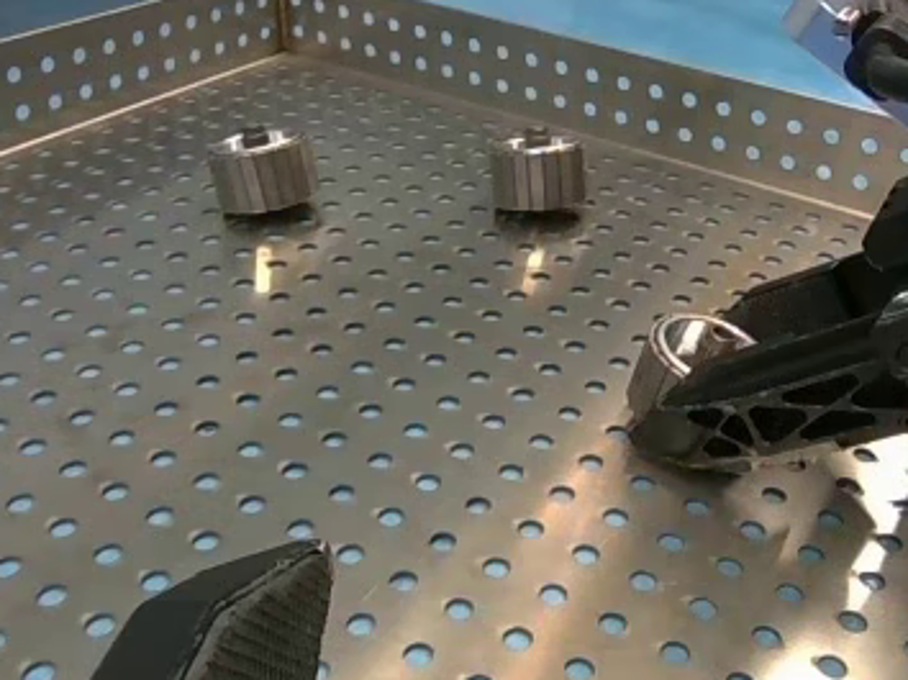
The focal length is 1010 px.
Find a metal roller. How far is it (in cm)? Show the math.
Pixel: (265, 173)
Endpoints: (213, 181), (312, 156)
Size in pixels = √((312 - 213)² + (181 - 156)²) = 102 px
True size ≈ 3.4 cm
Depth = focal length × true size / size in pixels = 1010 × 3.4 / 102 = 33.7 cm
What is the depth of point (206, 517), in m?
0.24
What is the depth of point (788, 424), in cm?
23.2
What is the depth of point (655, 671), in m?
0.21
